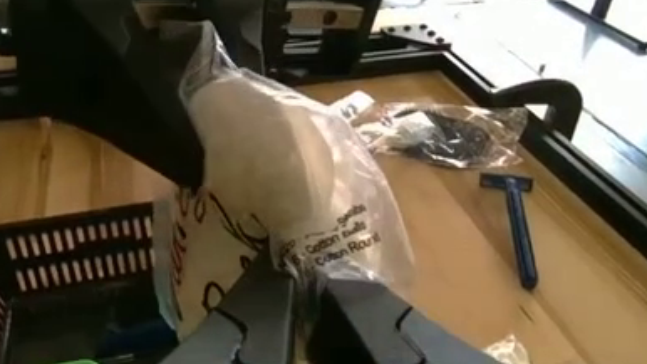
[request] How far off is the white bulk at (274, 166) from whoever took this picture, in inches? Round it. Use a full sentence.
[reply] The depth of the white bulk at (274, 166) is 3 inches.
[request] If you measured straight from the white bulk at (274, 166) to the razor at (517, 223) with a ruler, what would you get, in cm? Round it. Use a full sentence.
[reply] From the white bulk at (274, 166) to the razor at (517, 223) it is 34 centimeters.
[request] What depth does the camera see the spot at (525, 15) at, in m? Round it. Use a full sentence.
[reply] The camera is separated from the spot at (525, 15) by 3.14 meters.
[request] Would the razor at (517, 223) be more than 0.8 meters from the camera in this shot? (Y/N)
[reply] N.
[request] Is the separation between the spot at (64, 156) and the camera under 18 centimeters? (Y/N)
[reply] N.
